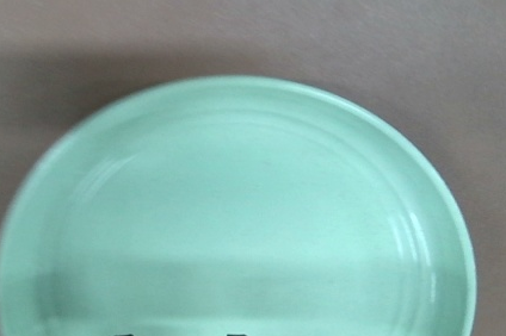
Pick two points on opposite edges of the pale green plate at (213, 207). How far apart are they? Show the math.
True size ≈ 18.5 cm
Edges: (1, 230), (473, 263)
Apparent size = √((473 - 1)² + (263 - 230)²) = 473 px
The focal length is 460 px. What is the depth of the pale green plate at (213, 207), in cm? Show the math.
Depth = focal length × true size / apparent size = 460 × 18.5 / 473 = 18.0 cm
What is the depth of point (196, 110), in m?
0.179
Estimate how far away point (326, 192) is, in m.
0.193
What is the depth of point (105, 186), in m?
0.195
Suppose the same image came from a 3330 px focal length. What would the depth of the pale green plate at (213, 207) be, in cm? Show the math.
Depth = focal length × true size / apparent size = 3330 × 18.5 / 473 = 130.2 cm
